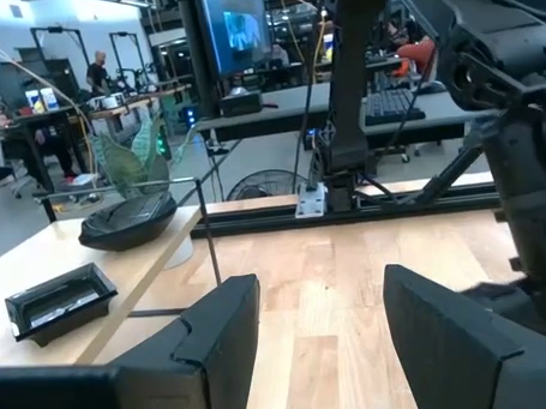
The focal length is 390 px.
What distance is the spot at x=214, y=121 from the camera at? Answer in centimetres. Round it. It's roughly 108 centimetres from the lens.
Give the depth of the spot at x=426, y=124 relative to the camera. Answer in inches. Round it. Roughly 38 inches.
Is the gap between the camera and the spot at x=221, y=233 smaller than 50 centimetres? no
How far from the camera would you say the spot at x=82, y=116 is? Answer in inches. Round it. The spot at x=82, y=116 sits about 148 inches away.
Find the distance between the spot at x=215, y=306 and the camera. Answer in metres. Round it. It's about 0.08 metres away.
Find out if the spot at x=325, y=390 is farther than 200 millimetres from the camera yes
